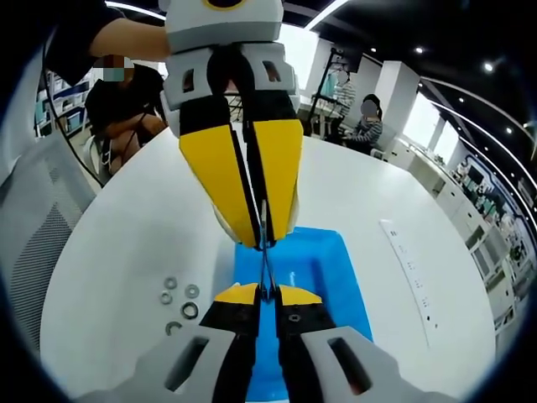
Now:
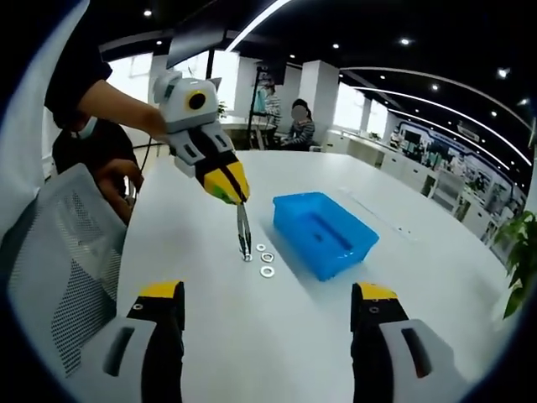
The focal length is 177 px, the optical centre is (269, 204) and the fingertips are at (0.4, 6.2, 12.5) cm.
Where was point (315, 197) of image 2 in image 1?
[328, 237]
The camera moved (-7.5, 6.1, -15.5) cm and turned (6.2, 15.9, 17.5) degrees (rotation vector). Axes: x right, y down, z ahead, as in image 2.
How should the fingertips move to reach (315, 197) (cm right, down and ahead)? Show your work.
Match in image 1: (328, 237)
Lens distortion: small
Corrected for the turn = (328, 237) rotated by (-6.2, -15.9, -17.5) degrees = (288, 243)
Shift in y = 243 − 197 = 46 px
Pixels from centre = 243 − 204 = 39 px
Depth = (focal length × move down − pixels from centre × move ahead) ÷ shift = (177 × 6.1 − 39 × (-15.5)) ÷ 46 = (1079.7 − (-604.5)) ÷ 46 = 1684.2 ÷ 46 = 36.6 cm
Right of the camera = (x − centre x) × depth ÷ focal length = (315 − 269) × 36.6 ÷ 177 = 9.5 cm
Down from the camera = (y − centre y) × depth ÷ focal length = (197 − 204) × 36.6 ÷ 177 = -1.4 cm
Offset = (right, down, depth) − fingertips = (9.5, -1.4, 36.6) − (0.4, 6.2, 12.5) = (9.1, -7.6, 24.1) cm
Is that point where the fingertips would close? no
